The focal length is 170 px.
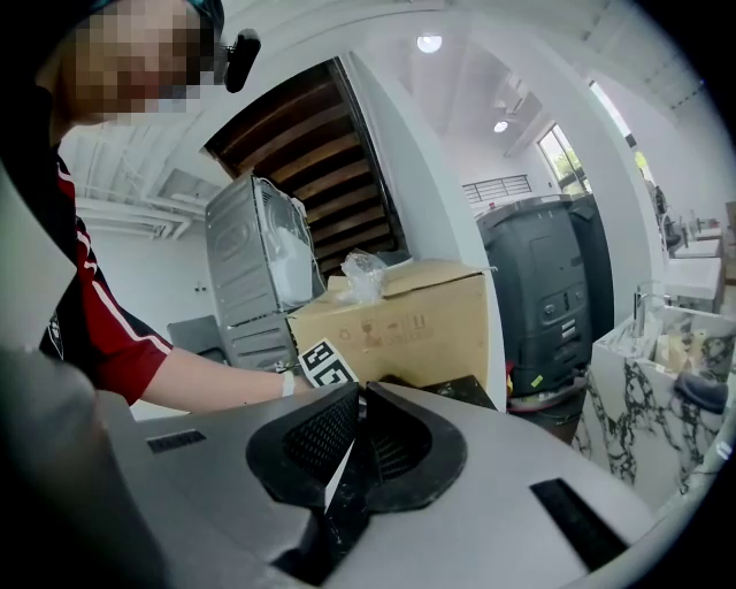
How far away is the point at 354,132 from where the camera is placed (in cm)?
123.0

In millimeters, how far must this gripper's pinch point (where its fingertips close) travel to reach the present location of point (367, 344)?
321

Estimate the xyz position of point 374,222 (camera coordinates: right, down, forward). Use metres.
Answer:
(0.099, -0.896, 2.074)

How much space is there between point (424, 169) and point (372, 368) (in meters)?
0.752

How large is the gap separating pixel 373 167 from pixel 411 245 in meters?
0.931

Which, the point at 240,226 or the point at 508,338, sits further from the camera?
the point at 240,226

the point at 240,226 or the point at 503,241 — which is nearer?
the point at 503,241

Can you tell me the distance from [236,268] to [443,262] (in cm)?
101.9

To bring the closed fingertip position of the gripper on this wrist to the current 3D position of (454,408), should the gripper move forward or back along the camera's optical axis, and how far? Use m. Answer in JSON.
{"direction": "back", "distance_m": 0.040}

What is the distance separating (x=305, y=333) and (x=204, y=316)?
220.3cm

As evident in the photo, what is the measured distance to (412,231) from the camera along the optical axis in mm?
1515

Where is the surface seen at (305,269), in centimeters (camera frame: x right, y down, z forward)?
(-37.2, -15.1, 102.4)

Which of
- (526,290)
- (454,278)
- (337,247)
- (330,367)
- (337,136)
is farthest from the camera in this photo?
(337,247)

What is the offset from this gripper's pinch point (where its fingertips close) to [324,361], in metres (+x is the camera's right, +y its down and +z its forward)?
(-0.056, 0.049, 0.145)

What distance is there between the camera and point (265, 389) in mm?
233

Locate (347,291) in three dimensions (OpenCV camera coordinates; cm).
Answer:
(-5.6, -0.9, 52.6)

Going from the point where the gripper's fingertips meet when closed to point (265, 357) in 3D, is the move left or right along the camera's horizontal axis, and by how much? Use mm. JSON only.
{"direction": "left", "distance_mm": 538}

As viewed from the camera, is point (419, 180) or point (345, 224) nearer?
point (419, 180)

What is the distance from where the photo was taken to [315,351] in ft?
0.908

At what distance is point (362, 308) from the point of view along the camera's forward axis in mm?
399

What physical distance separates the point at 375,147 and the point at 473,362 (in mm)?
2012

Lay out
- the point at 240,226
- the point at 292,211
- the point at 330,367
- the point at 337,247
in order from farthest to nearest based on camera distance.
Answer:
the point at 337,247 → the point at 292,211 → the point at 240,226 → the point at 330,367

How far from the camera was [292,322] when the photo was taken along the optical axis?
1.580 feet

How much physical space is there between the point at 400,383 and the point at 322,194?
185.2 centimetres

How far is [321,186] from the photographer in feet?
5.116

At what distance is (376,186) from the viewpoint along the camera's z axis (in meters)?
1.625

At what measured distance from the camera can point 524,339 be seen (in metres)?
0.621
